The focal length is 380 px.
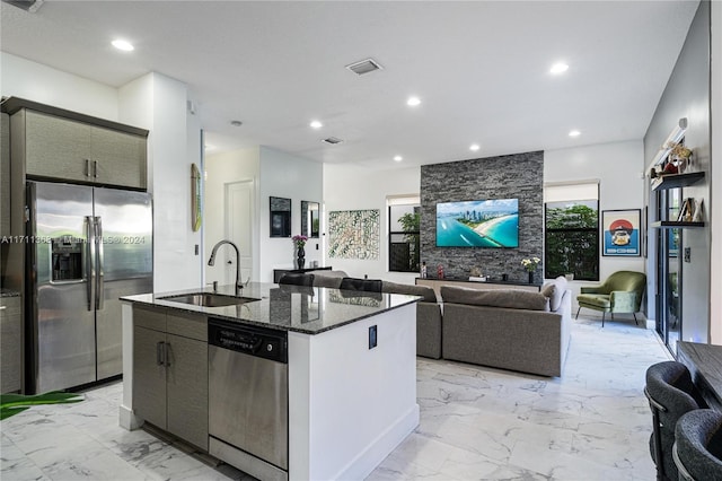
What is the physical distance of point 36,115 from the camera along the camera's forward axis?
3070mm

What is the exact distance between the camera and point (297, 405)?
1765mm

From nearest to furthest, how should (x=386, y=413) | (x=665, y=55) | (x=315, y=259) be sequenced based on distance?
(x=386, y=413) < (x=665, y=55) < (x=315, y=259)

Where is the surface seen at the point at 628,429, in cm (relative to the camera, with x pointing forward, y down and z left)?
(263, 130, -184)

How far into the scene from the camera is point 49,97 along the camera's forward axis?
3533 mm

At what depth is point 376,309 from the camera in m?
2.15

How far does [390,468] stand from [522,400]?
4.89 ft

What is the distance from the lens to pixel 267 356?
1856mm

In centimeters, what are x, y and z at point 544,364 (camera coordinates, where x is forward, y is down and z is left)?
(360, 116, -173)

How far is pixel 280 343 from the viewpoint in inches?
71.4

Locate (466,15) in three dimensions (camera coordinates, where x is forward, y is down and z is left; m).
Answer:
(2.71, -1.60, -0.75)

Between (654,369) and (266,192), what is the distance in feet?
19.7

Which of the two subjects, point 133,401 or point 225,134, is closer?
point 133,401

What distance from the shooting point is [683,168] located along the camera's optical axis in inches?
126

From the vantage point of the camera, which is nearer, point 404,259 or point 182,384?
point 182,384

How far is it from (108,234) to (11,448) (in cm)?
168

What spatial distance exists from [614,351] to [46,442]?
5.38 metres

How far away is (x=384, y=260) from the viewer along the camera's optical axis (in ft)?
29.0

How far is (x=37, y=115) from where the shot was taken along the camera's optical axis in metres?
3.08

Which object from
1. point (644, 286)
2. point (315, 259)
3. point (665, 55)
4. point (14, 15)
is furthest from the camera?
point (315, 259)

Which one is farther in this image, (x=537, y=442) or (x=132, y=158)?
(x=132, y=158)

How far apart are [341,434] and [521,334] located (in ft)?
7.88

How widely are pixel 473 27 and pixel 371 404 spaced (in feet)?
8.97
